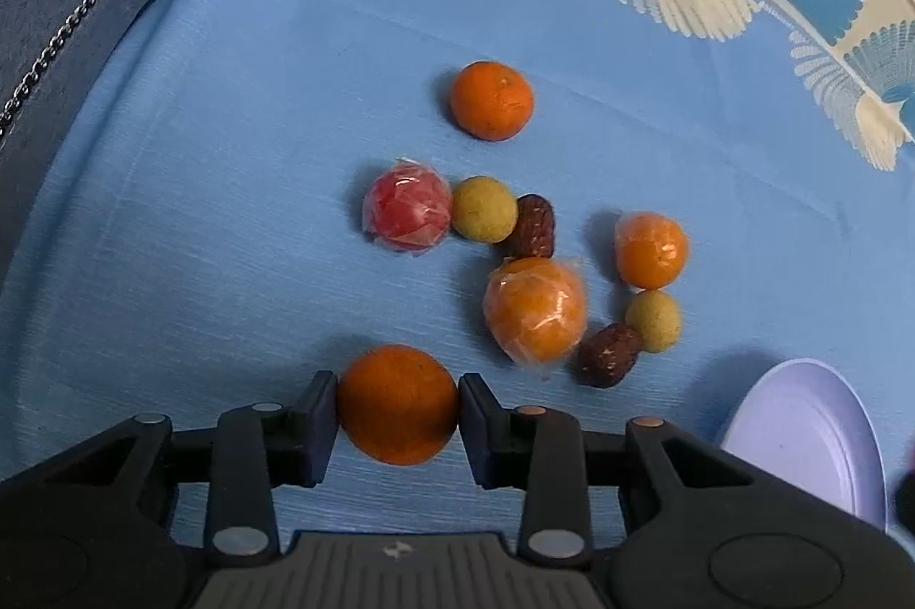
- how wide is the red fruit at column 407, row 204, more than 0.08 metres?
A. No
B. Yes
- A
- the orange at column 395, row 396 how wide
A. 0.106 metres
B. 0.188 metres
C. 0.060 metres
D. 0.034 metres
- D
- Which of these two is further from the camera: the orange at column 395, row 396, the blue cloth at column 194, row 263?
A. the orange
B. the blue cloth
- B
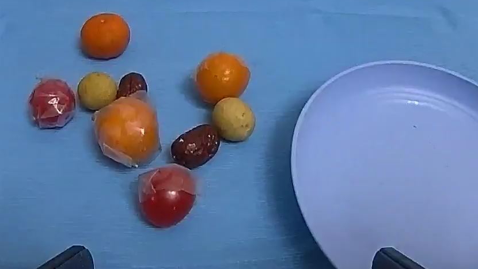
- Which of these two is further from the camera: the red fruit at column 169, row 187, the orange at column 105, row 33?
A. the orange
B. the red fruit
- A
